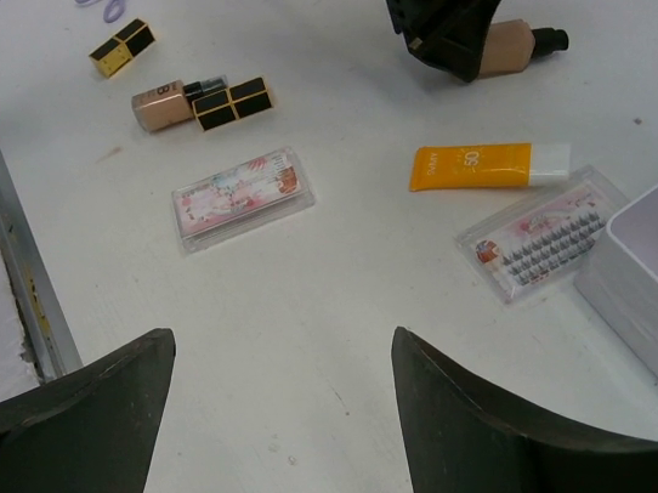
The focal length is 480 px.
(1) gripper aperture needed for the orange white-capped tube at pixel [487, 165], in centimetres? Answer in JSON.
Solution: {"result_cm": 3.4}
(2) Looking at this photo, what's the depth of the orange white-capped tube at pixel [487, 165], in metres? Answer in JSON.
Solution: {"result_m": 0.365}
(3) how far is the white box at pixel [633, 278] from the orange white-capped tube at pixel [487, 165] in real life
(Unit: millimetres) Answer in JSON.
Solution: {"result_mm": 139}
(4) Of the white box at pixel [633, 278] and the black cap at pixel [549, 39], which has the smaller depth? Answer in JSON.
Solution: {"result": "white box"}
